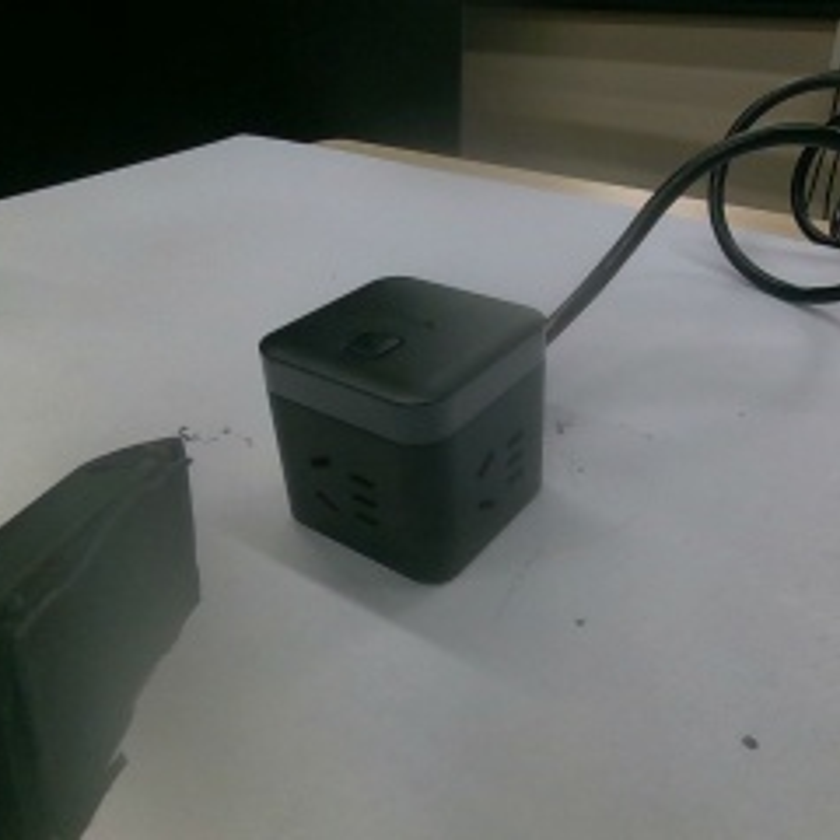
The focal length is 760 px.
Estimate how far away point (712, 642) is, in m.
0.182
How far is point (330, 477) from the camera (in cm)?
20.0
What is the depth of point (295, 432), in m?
0.200
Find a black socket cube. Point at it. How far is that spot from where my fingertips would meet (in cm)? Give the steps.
Where the fingertips would meet: at (524, 463), depth ≈ 11.2 cm
Black socket cube: at (407, 369), depth ≈ 18.1 cm
Ahead = object depth − fingertip depth = 18.1 − 11.2 = 6.9 cm
Right of the fingertips ≈ -2.2 cm
Down from the fingertips ≈ -1.8 cm
Straight-line distance = √(ahead² + right² + down²) = √(6.9² + (-2.2)² + (-1.8)²) = 7.5 cm
